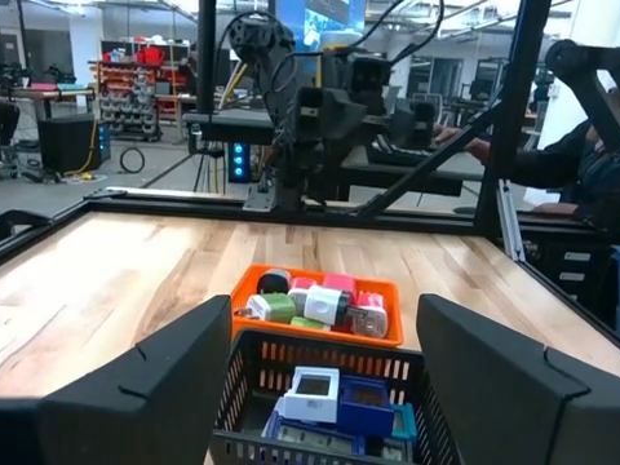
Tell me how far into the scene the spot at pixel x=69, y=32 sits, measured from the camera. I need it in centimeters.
398.3 centimeters

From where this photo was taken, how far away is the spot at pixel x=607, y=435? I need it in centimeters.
5.2 centimeters

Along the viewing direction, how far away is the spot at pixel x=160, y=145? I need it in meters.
4.345 meters

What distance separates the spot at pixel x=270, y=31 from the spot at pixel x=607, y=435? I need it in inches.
30.3 inches

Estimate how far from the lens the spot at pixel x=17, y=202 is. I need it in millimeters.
3167 millimeters

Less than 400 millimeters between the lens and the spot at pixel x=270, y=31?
No

